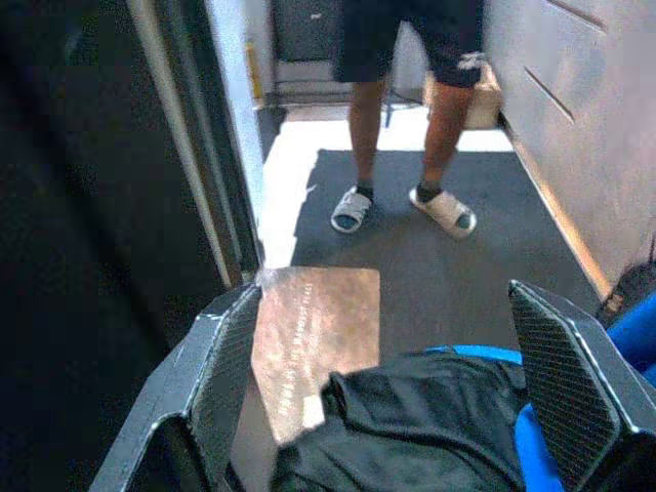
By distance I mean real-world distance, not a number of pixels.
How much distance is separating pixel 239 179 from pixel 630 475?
1028mm

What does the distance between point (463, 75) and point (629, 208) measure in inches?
19.60

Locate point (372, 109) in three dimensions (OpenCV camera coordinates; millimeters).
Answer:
(117, -390, 1167)

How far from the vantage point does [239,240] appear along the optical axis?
1131 millimetres

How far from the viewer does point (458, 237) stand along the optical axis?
1270mm

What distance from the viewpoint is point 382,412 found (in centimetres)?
31.3

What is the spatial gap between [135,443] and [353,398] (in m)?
0.277

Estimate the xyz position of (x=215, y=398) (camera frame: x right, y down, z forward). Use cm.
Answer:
(-2.2, 2.8, 7.9)

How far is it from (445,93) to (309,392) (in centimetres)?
79.6

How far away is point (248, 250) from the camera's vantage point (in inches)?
45.54

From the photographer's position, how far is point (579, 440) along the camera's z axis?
0.251ft

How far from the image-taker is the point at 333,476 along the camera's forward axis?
292 millimetres

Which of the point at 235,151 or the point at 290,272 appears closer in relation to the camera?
the point at 235,151

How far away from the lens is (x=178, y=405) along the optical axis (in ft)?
0.223

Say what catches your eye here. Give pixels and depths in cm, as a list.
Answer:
- black garment (431,410): 30.7 cm

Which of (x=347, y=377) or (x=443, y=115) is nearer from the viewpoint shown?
(x=347, y=377)

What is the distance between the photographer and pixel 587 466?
0.243 feet

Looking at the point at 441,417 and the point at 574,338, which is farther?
the point at 441,417
